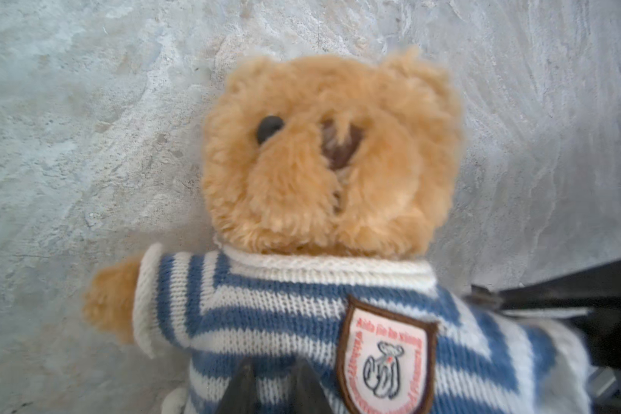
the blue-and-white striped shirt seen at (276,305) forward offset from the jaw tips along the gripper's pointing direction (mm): 17
